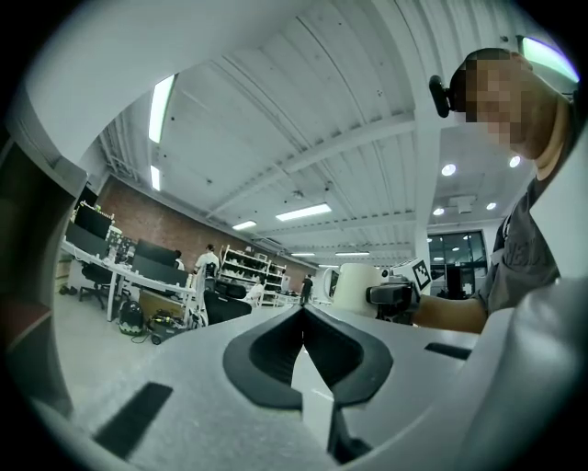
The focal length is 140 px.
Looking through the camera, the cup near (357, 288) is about 22 centimeters away.
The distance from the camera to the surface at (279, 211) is 360 centimeters.
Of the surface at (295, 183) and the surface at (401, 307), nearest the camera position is the surface at (401, 307).
